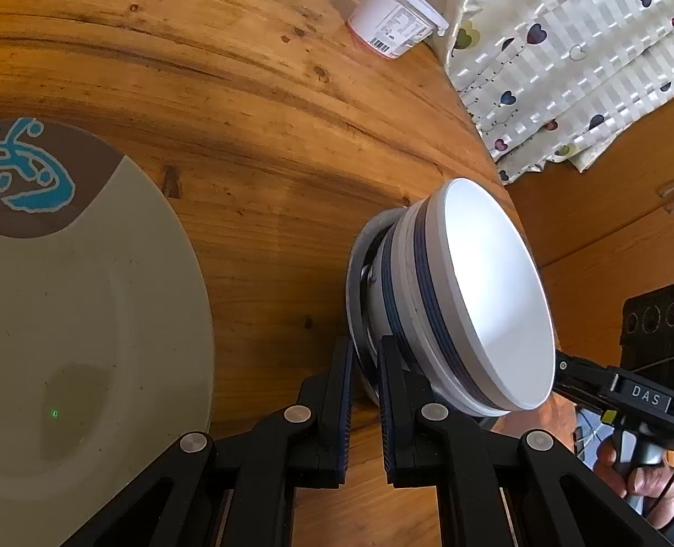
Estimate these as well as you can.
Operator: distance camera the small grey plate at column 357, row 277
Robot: 5.4 inches
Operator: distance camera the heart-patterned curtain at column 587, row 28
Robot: 20.0 inches
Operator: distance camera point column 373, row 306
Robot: 5.2 inches
